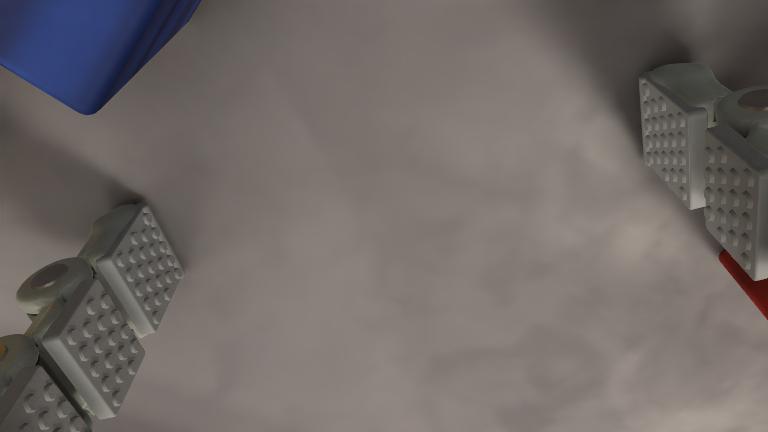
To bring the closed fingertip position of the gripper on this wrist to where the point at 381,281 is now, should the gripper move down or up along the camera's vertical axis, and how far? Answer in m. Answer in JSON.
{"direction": "down", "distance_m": 0.026}

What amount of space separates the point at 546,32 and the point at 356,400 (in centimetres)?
11.8

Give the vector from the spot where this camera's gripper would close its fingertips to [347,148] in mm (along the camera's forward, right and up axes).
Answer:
(-4, -10, 7)

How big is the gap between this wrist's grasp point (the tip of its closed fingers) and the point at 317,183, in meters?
0.018

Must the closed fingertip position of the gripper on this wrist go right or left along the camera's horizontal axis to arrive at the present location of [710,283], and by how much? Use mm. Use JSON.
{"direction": "right", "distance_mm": 85}

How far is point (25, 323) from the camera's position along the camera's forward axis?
17.1 centimetres

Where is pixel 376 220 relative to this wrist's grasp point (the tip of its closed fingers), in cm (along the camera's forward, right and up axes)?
(0.6, -0.4, -1.0)

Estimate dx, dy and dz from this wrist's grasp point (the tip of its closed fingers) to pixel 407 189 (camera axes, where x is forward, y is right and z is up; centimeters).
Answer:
(0.2, 0.4, -0.2)

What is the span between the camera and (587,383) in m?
0.186

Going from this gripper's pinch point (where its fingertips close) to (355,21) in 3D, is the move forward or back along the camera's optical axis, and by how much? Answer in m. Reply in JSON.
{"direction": "back", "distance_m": 0.019}

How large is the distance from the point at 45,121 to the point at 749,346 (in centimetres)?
19.4

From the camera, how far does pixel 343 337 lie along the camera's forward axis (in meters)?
0.175

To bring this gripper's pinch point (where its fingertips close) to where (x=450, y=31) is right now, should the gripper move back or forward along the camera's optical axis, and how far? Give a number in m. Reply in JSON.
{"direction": "back", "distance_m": 0.018}

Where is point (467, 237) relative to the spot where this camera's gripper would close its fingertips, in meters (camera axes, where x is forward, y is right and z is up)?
(0.009, 0.019, -0.014)

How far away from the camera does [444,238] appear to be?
0.158 meters

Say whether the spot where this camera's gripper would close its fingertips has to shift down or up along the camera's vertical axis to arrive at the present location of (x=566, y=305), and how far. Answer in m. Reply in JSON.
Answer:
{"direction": "down", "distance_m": 0.033}

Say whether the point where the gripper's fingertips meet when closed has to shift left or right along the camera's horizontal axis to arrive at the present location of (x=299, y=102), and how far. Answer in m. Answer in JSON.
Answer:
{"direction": "left", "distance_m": 0.021}

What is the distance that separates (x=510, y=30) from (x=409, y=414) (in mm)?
118

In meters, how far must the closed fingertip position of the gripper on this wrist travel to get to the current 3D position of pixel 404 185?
0.003

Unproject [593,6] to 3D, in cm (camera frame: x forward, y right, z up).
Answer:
(12.9, 4.3, 4.3)
